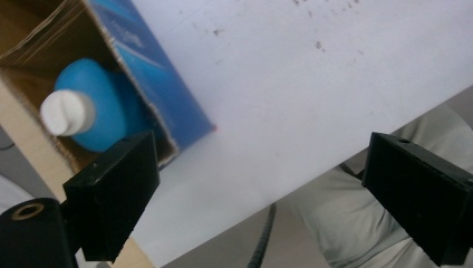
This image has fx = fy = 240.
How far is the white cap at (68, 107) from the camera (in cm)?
16.7
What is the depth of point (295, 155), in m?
0.36
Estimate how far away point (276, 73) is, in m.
0.34
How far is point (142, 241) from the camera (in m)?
0.40
